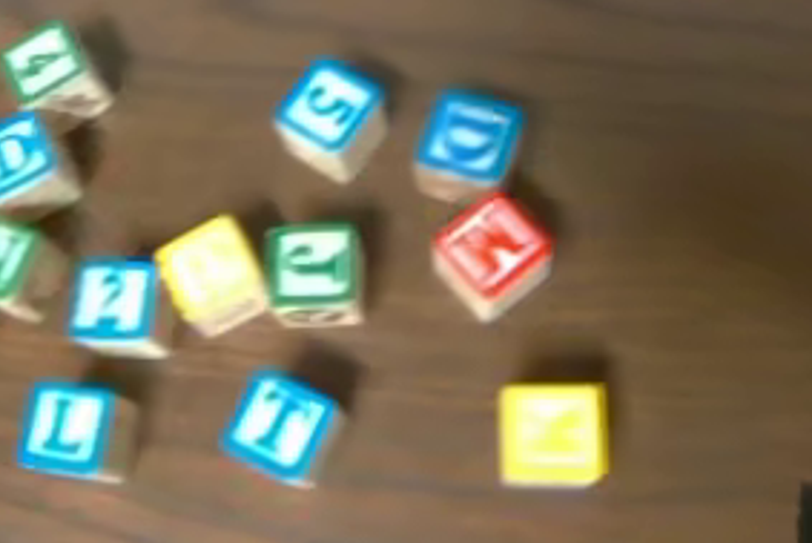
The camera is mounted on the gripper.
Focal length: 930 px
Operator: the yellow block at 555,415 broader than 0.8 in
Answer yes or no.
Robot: Yes
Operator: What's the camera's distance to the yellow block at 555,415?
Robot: The estimated depth of the yellow block at 555,415 from the camera is 305 mm.
